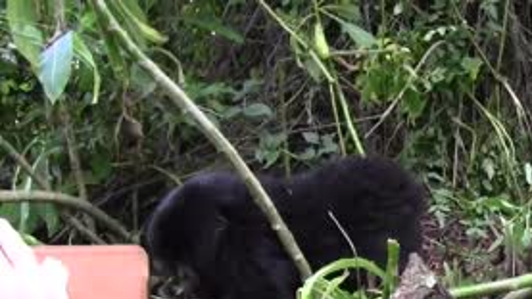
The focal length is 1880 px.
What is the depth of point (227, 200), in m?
4.515
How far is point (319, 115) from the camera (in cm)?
549.1
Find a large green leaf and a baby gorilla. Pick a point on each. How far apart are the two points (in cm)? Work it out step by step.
Large green leaf: pixel (56, 66), depth: about 308.5 cm
Baby gorilla: pixel (254, 250), depth: about 445.0 cm
Gap in the image plane: about 34.5 cm
Depth gap = 445.0 - 308.5 = 136.5 cm
Total distance = sqrt(gap in the image plane^2 + depth gap^2) = sqrt(34.5^2 + 136.5^2) = 140.8 cm
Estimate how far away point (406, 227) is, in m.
4.465
